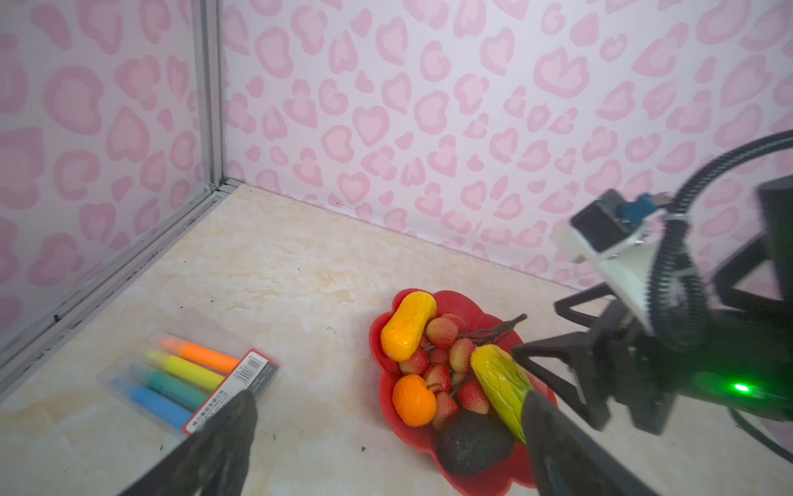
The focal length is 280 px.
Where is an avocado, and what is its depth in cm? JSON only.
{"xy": [475, 441], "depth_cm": 27.8}
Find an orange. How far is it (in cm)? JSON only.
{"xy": [414, 398], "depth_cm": 30.4}
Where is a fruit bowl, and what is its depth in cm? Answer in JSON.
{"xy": [510, 474], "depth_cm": 28.1}
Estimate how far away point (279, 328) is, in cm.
37.4
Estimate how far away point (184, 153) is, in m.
0.520
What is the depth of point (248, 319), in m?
0.369
